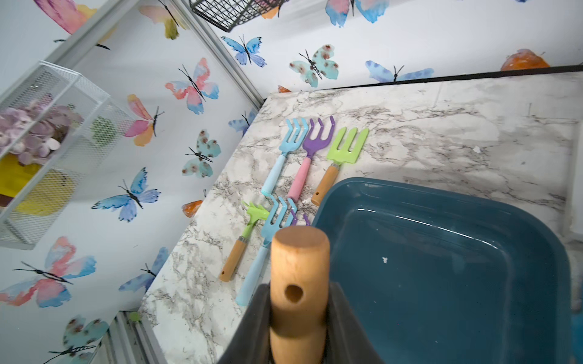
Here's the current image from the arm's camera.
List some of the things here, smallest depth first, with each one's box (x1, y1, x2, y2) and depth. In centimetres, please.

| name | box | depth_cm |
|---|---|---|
| dark teal plastic tray | [313, 178, 570, 364] | 26.5 |
| light blue garden fork | [235, 194, 297, 306] | 43.3 |
| green garden fork | [311, 127, 369, 206] | 43.5 |
| purple garden fork | [288, 116, 335, 202] | 48.7 |
| light blue garden fork | [261, 118, 309, 196] | 52.8 |

